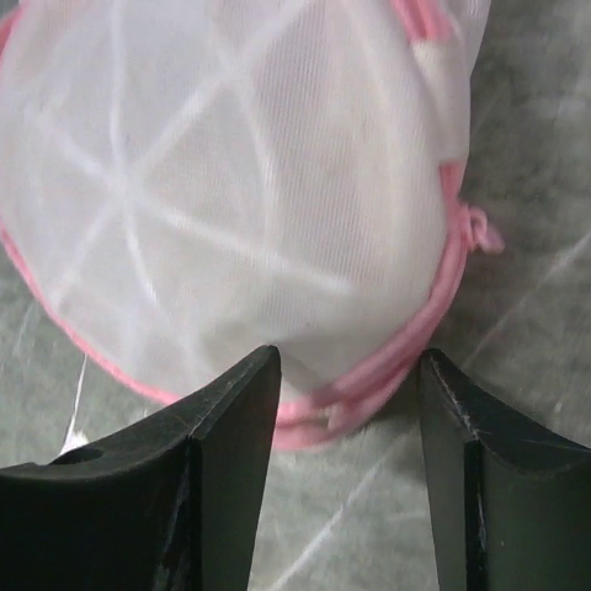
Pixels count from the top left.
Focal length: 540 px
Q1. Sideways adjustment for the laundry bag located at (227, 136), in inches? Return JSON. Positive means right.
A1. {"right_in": -1.0}

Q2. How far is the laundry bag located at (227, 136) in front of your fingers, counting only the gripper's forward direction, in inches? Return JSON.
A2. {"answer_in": 0.9}

